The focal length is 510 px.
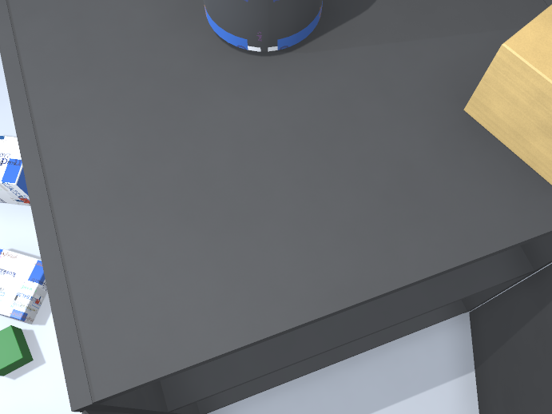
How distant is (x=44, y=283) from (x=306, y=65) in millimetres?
496

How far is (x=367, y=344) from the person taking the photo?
0.639m

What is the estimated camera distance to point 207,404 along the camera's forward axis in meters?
0.612

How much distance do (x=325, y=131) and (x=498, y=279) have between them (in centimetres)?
26.5

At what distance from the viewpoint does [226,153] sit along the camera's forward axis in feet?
1.038

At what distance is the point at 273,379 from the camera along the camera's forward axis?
2.044ft

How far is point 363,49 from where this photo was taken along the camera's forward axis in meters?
0.348

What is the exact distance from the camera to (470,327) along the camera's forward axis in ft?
2.140

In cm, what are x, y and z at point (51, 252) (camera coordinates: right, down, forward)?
(-12.7, 2.6, 29.1)

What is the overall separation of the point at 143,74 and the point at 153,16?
1.97 inches

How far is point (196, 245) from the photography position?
0.292 meters

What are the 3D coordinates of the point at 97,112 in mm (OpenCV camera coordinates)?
(-114, -61, 329)

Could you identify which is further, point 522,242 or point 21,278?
point 21,278

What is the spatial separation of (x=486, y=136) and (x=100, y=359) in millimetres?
264

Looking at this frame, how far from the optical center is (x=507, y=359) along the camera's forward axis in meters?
0.540
